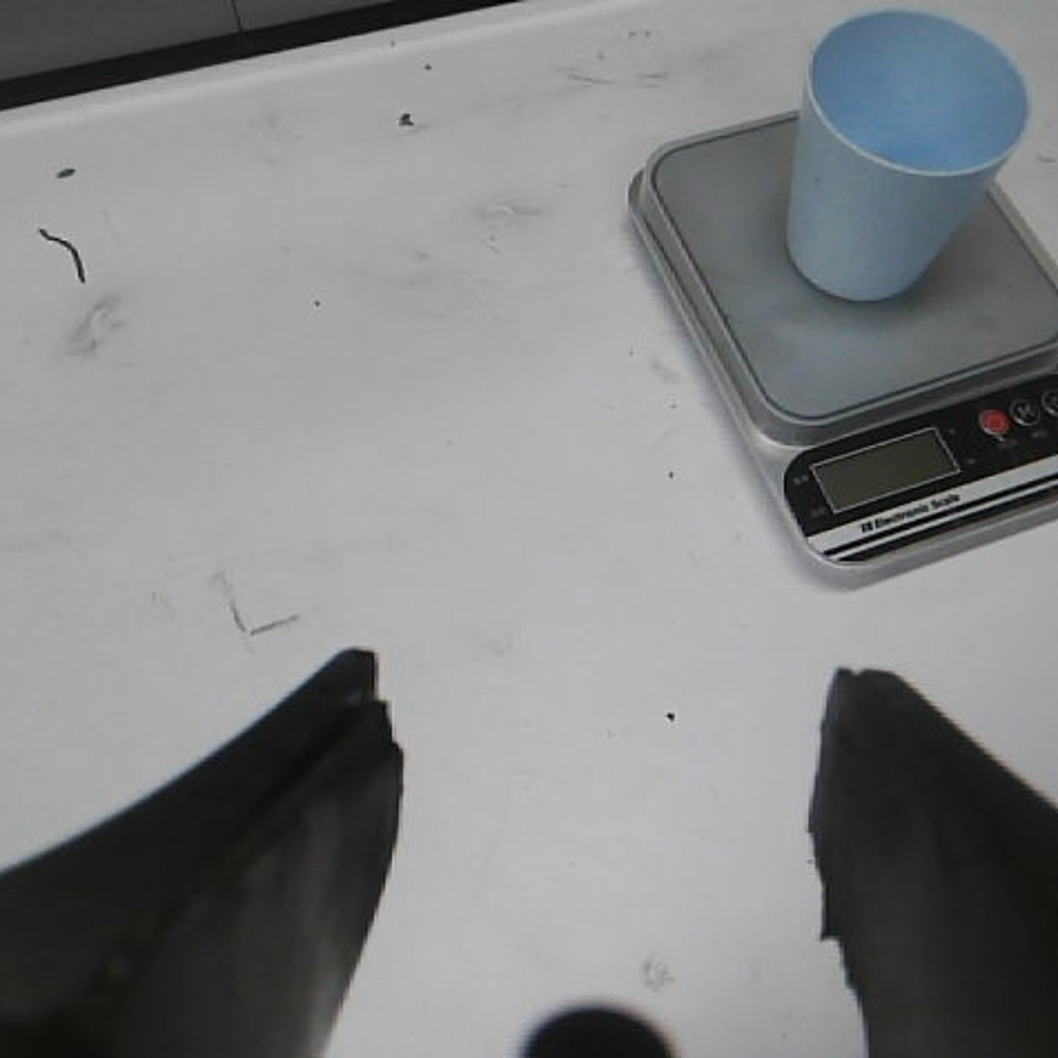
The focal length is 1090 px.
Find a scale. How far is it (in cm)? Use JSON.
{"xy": [918, 424], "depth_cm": 42.1}
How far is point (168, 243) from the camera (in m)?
0.462
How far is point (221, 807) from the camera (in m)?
0.083
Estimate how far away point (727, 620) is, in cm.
40.0
